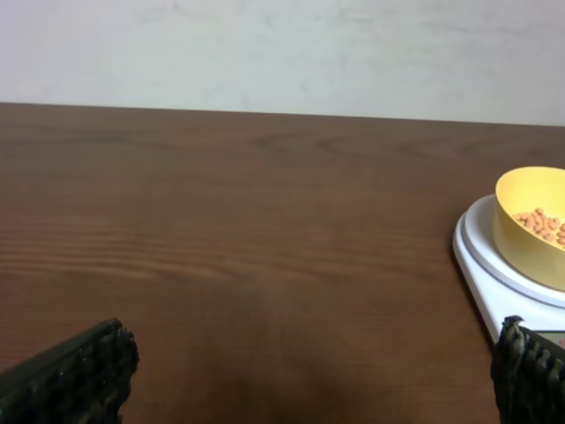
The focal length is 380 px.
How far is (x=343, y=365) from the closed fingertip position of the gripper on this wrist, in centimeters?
18.4

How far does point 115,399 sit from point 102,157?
1.464ft

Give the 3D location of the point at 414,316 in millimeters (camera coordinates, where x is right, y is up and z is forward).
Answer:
(105, -83, 294)

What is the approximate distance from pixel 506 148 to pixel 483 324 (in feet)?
1.148

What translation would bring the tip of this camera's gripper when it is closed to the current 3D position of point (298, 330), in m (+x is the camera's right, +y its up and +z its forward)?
(0.004, -0.054, 0.189)

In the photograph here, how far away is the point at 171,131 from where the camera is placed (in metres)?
0.544

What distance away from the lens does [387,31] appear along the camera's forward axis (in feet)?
1.731

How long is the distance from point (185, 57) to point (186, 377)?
17.89 inches

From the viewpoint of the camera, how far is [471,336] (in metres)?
0.278

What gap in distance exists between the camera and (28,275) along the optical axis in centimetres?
32.7

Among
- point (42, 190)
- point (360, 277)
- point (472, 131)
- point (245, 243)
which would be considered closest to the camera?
point (360, 277)

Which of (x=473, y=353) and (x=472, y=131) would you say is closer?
(x=473, y=353)

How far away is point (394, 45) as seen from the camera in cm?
53.8

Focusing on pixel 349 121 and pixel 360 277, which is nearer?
pixel 360 277

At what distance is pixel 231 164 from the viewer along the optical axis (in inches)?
18.76

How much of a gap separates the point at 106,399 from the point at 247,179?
37.1 cm

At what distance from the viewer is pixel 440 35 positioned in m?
0.528

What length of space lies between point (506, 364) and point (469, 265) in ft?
0.805

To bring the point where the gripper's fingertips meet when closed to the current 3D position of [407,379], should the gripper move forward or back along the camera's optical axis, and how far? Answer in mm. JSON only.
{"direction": "forward", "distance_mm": 157}

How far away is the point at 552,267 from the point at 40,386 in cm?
29.3

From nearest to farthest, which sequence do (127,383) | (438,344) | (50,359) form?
1. (50,359)
2. (127,383)
3. (438,344)

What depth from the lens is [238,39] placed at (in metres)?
0.542

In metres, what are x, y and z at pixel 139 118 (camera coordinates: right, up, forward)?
(-0.206, 0.136, 0.577)

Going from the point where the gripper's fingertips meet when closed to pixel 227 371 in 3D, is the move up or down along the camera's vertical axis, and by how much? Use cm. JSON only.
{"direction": "down", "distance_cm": 7.2}

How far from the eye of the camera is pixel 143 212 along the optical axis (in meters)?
0.397

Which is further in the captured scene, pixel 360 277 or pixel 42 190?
pixel 42 190

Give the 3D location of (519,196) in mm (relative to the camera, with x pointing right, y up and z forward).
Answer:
(213, 14, 323)
